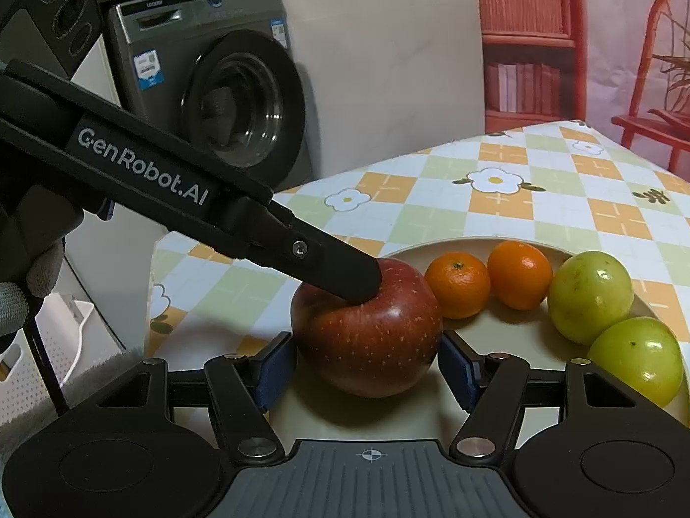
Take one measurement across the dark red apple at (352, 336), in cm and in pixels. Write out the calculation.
Real size ≈ 5.2 cm
Edges: (301, 353), (439, 310)
Size in pixels = sqrt((439 - 301)^2 + (353 - 310)^2) = 145 px
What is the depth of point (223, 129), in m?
1.047
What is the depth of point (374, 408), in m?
0.162
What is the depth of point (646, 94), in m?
0.534
